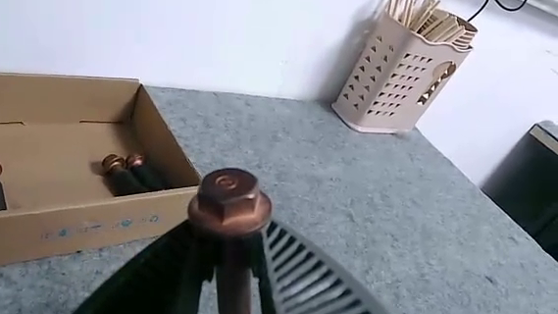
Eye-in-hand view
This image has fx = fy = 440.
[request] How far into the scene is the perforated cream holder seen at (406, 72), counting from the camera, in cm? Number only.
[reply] 58.4
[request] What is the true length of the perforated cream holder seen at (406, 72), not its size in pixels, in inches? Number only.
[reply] 7.6
